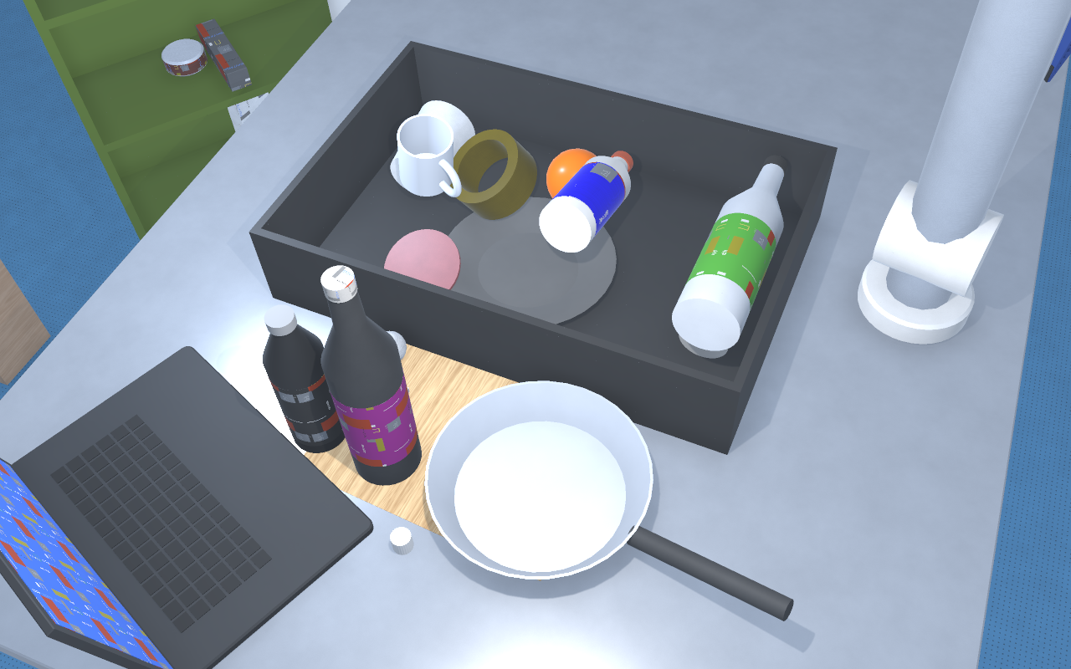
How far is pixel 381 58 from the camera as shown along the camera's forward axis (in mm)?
1609

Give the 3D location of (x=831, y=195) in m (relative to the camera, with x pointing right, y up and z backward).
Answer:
(0.398, 0.188, -1.384)

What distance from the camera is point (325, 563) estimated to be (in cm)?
106.1

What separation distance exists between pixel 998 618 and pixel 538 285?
120.1cm

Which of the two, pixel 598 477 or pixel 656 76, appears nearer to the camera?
pixel 598 477

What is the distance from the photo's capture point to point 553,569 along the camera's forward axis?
41.56 inches

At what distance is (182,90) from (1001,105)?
160.2 cm

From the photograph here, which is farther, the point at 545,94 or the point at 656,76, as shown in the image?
the point at 656,76

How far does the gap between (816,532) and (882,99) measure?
0.729 meters

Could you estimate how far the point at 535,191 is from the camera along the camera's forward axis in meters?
1.405

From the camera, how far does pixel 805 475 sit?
3.667 feet

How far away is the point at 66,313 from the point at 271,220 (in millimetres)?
1467

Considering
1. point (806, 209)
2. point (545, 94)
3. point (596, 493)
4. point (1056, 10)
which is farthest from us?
point (545, 94)

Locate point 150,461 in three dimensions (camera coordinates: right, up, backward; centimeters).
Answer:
(-43.0, -14.1, -114.6)

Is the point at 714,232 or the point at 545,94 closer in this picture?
the point at 714,232

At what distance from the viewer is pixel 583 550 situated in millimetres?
1067

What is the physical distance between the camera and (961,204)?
107.2cm

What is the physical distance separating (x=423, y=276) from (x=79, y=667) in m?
0.575

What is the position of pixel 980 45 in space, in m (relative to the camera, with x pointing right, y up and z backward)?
(0.406, 0.264, -0.937)

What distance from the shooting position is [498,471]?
1.131m

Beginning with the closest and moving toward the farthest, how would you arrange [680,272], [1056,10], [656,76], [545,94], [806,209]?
[1056,10] < [806,209] < [680,272] < [545,94] < [656,76]

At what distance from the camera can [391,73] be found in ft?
4.565

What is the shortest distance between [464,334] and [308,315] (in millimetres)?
231
